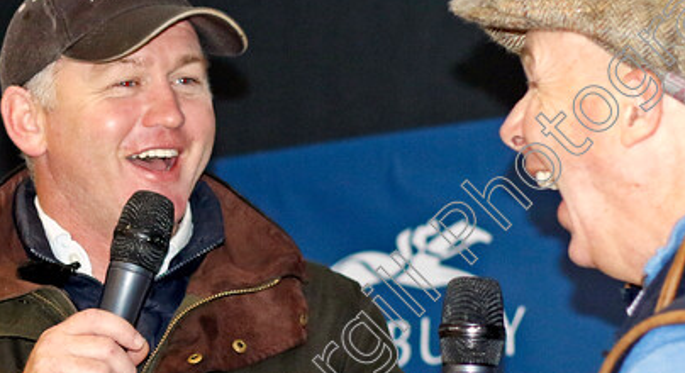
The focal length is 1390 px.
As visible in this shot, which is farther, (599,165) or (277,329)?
(277,329)

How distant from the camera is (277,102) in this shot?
3.57 meters

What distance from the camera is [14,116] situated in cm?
230

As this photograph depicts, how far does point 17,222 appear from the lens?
7.31 ft

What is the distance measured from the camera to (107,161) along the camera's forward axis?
2.18 m

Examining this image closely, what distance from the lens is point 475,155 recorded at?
2.96m

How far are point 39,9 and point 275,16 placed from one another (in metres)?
1.36

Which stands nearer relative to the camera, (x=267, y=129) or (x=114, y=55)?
(x=114, y=55)

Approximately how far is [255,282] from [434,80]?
1.38 m

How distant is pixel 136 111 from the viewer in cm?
219

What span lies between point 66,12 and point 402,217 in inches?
40.3

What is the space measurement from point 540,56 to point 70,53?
99 cm

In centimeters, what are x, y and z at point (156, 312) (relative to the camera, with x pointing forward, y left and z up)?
(218, 29, -20)

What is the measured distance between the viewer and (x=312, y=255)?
306 centimetres

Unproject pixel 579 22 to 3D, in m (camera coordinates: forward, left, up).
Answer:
(1.36, -0.23, 0.16)

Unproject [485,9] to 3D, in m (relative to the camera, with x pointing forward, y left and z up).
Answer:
(1.47, -0.15, 0.18)

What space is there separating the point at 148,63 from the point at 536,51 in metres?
0.92

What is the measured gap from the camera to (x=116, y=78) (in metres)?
2.21

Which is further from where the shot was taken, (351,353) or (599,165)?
(351,353)

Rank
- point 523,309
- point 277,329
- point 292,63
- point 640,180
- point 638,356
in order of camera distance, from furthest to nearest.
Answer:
point 292,63 > point 523,309 > point 277,329 > point 640,180 > point 638,356

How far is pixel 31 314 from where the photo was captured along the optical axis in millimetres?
2061

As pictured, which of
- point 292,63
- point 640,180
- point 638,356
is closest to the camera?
point 638,356

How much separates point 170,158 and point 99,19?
25cm
